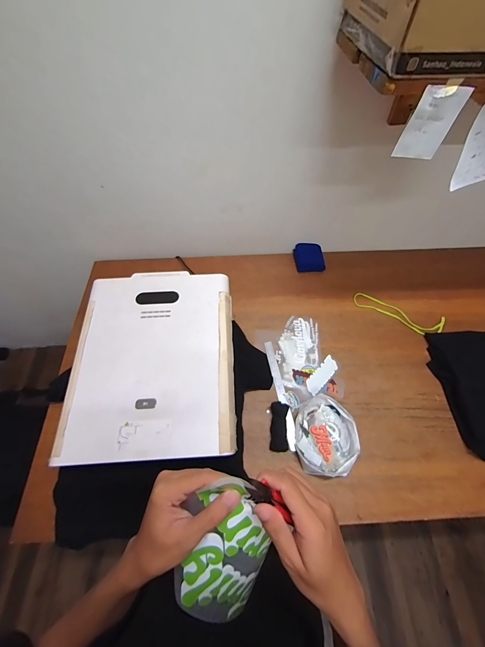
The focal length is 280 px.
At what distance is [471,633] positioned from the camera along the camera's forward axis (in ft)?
3.715

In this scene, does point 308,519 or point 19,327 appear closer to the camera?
point 308,519

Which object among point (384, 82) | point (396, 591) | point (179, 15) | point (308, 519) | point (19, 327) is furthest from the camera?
point (19, 327)

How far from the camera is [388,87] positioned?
1.416ft

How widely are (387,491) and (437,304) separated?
27.00 inches

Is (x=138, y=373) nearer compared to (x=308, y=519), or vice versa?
(x=308, y=519)

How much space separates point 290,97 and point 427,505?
3.691ft

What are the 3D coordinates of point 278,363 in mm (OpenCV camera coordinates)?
(117, 128, 897)

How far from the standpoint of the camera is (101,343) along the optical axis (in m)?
0.722

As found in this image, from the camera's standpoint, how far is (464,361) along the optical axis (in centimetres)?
87.7

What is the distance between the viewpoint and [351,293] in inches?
40.71

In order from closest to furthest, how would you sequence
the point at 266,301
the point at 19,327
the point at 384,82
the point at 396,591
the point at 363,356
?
the point at 384,82, the point at 363,356, the point at 266,301, the point at 396,591, the point at 19,327

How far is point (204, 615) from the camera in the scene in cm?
29.7

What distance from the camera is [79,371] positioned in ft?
2.267

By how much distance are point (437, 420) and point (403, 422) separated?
10.4cm

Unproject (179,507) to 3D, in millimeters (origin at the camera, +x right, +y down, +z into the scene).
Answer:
(-63, 185, 279)

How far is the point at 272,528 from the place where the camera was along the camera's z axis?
255 millimetres

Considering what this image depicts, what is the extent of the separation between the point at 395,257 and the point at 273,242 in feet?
1.717

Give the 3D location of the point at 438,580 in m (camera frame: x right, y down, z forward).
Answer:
(0.864, 1.130, 1.226)

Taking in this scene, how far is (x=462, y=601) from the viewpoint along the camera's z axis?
3.891 feet

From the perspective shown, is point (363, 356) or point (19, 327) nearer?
point (363, 356)

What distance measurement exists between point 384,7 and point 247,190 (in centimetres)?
57.3

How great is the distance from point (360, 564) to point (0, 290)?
7.022ft
